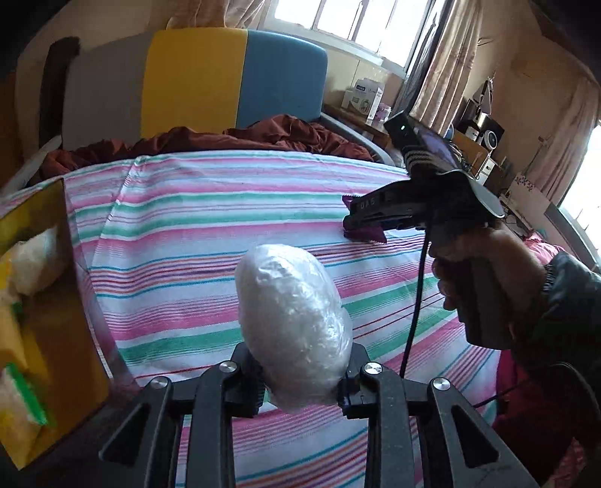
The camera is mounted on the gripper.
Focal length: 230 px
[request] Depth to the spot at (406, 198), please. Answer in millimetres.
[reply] Its depth is about 159 millimetres.
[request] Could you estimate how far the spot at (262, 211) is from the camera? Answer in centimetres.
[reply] Around 26.8 centimetres.
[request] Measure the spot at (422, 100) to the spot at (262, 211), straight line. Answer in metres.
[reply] Straight line: 1.643 metres.
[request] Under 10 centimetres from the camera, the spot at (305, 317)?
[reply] yes
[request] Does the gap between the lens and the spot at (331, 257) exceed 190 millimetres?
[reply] yes
